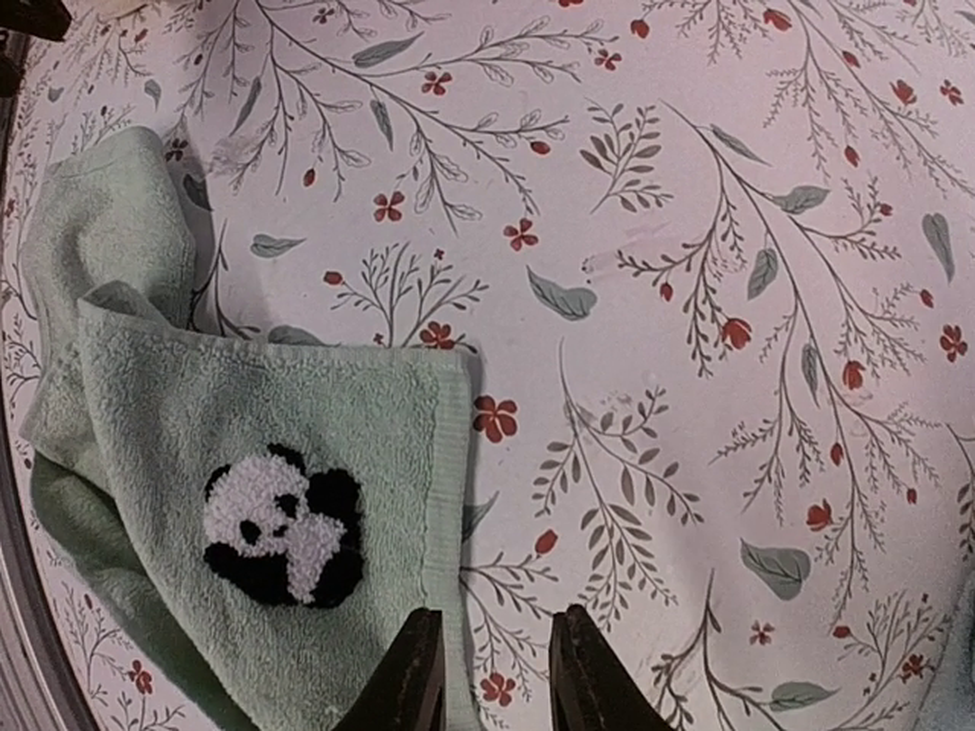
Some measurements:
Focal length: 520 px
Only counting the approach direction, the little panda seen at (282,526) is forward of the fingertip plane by 62 mm.
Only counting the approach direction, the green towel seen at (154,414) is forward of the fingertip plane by 74 mm.
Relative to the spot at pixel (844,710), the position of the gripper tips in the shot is higher.
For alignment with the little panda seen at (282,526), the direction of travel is left.
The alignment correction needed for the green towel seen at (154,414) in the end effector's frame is 121 mm to the left and 3 mm up.
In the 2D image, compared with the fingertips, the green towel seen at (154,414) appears higher.
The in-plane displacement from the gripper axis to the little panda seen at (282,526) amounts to 73 mm to the left and 34 mm down.
